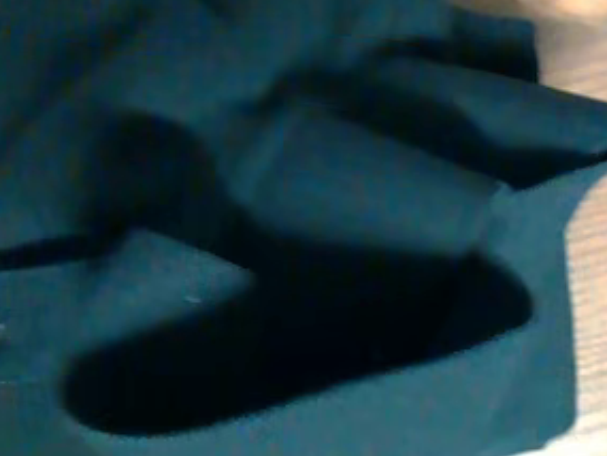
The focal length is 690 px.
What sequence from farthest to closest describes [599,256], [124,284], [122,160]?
[599,256]
[122,160]
[124,284]

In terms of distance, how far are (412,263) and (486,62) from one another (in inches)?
3.52

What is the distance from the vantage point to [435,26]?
218mm

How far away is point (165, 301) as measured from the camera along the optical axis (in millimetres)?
155

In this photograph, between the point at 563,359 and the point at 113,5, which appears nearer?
the point at 113,5

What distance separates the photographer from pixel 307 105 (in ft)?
0.640

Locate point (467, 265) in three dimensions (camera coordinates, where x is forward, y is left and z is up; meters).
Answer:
(0.175, -0.042, -0.010)

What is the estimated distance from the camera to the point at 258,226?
180 mm

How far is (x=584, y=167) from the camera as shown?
0.192 meters

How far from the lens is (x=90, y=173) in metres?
0.185

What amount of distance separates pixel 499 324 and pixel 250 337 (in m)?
0.060

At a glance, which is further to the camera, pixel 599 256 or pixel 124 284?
pixel 599 256

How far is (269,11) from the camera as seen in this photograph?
0.200 metres

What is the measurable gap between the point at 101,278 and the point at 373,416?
0.219ft

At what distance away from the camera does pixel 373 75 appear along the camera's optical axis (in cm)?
20.9

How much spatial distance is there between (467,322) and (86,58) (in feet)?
0.392

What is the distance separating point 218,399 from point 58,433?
0.056m

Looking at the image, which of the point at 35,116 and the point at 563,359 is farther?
the point at 563,359

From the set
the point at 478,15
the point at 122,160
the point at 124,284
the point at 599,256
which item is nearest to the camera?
the point at 124,284

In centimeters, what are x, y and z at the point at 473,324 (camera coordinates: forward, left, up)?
(16.8, -4.2, -2.4)

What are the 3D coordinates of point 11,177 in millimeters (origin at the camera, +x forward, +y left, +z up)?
(187, 71, 12)

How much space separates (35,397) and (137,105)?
0.080 m

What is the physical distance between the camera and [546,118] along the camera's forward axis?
0.198 meters
